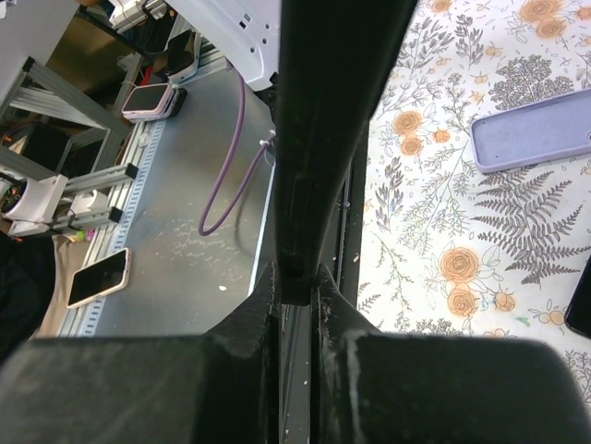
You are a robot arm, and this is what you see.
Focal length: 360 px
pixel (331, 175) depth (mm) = 66
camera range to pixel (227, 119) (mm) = 714
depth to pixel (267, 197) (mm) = 572
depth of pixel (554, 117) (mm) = 399
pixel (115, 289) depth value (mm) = 655
